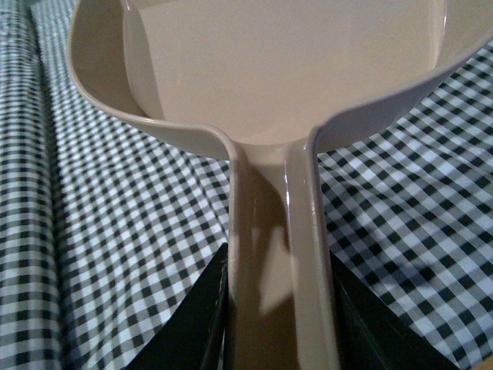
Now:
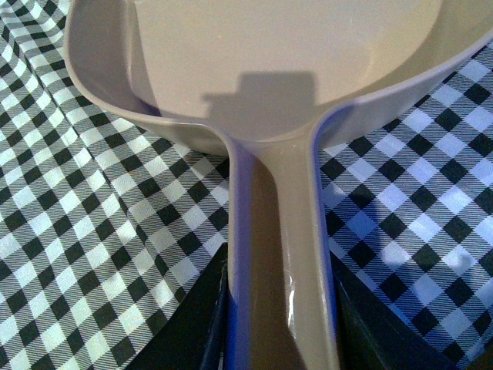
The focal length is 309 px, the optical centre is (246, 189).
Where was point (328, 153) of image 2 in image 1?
[356, 250]
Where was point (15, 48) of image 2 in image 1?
[186, 160]
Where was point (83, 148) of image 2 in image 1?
[217, 223]
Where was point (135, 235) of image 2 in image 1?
hidden
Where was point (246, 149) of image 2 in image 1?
moved
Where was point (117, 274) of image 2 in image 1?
hidden
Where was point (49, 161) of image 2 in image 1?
[197, 227]
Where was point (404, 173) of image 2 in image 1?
[398, 269]
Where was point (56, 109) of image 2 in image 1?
[204, 198]
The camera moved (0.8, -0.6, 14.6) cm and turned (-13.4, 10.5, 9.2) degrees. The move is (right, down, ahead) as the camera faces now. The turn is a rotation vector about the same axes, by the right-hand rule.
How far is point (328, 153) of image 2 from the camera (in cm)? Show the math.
Match in image 1: (356, 250)
Lens distortion: small
Corrected for the turn = (356, 250) rotated by (13.4, -10.5, -9.2) degrees = (297, 163)
Shift in x = 297 − 328 = -31 px
Pixels from centre = 297 − 246 = 51 px
Depth = (focal length × move right − pixels from centre × move ahead) ÷ shift = (309 × 0.8 − 51 × 14.6) ÷ (-31) = (247.2 − 744.6) ÷ (-31) = -497.4 ÷ (-31) = 16.0 cm
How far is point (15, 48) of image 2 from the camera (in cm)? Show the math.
Match in image 1: (186, 160)
Lens distortion: small
Corrected for the turn = (186, 160) rotated by (13.4, -10.5, -9.2) degrees = (109, 96)
Shift in x = 109 − 15 = 94 px
Pixels from centre = 109 − 246 = -137 px
Depth = (focal length × move right − pixels from centre × move ahead) ÷ shift = (309 × 0.8 − (-137) × 14.6) ÷ 94 = (247.2 − (-2000.2)) ÷ 94 = 2247.4 ÷ 94 = 23.9 cm
